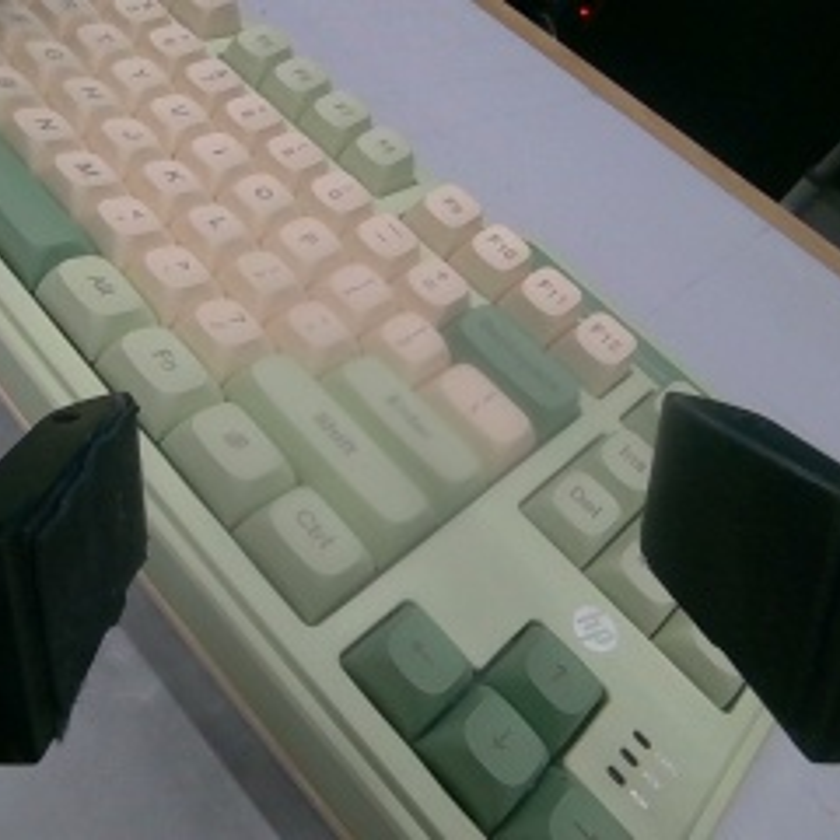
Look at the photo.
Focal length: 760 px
Question: Which direction word would guide someone correctly about where the green space bar is relative to the Ctrl key @ (306, 551), left or right?
Answer: left

Question: Would sliding the Ctrl key @ (306, 551) rightward in the image start closing the horizontal gap to the green space bar?
Answer: no

Question: Suppose you tipped the photo onto its side so its top edge faced right. Which of the Ctrl key @ (306, 551) or the green space bar would sit nearer the left edge?
Answer: the Ctrl key

